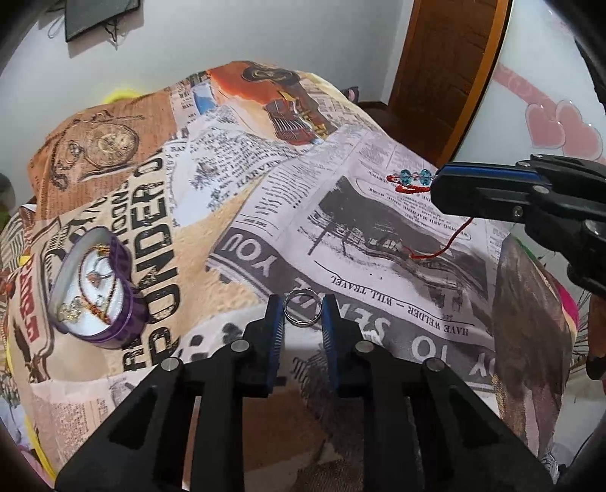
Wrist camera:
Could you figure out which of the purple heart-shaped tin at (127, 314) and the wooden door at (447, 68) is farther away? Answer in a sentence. Comparing how far the purple heart-shaped tin at (127, 314) and the wooden door at (447, 68) are from the camera, the farther is the wooden door.
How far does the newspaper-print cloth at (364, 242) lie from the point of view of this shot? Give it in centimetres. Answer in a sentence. The distance from the camera to the newspaper-print cloth at (364, 242) is 17.1 cm.
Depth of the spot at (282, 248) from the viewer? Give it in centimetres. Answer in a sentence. The spot at (282, 248) has a depth from the camera of 15.1 cm.
